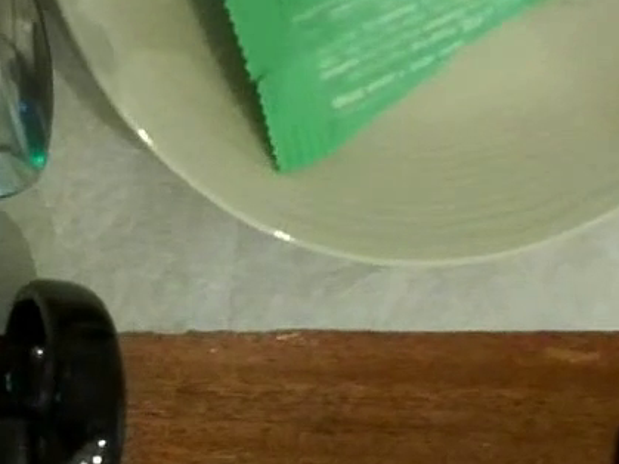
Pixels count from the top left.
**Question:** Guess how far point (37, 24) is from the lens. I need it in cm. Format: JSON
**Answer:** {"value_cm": 25.4}

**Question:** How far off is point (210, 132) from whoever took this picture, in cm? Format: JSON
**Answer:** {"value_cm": 26.9}

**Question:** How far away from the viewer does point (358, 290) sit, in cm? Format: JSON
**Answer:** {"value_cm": 32.1}

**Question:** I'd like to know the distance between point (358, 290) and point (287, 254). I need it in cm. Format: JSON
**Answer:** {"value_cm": 2.5}

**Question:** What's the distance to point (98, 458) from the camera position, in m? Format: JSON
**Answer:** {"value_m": 0.220}

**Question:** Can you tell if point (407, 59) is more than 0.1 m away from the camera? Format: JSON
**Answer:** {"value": true}

